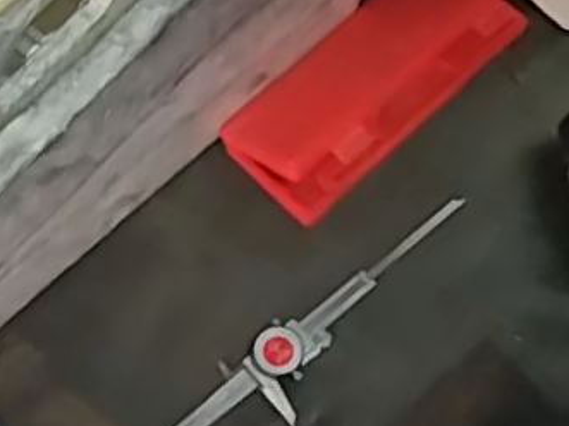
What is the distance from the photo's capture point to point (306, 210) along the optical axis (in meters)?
0.786

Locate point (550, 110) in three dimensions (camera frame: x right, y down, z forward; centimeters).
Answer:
(21.9, -8.4, 84.3)

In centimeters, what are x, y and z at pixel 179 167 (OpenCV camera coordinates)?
(-8.3, -3.6, 77.3)

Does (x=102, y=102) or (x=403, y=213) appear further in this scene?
(x=403, y=213)

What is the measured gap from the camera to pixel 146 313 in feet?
2.552

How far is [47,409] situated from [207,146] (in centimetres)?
23.9

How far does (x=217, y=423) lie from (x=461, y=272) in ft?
0.735

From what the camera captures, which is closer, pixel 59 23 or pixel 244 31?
pixel 59 23

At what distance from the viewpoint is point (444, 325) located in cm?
76.8

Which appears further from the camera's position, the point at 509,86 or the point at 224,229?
the point at 509,86

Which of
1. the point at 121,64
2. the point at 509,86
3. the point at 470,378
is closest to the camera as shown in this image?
the point at 121,64

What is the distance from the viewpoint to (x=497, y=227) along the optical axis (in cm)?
79.7

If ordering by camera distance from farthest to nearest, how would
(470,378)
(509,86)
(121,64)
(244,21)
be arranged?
(509,86) > (470,378) > (244,21) > (121,64)

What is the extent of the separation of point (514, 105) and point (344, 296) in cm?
22.4

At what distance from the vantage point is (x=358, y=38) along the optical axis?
31.61 inches

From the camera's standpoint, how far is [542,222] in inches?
31.84

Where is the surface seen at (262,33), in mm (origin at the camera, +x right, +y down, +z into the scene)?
(-16, -125, 691)

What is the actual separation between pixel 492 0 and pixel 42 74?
1.359 ft

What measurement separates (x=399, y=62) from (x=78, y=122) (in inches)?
14.27

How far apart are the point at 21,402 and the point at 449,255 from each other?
34.9cm

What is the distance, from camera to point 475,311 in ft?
2.532

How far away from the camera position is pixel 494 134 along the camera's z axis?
0.829 metres

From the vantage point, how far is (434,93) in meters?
0.823
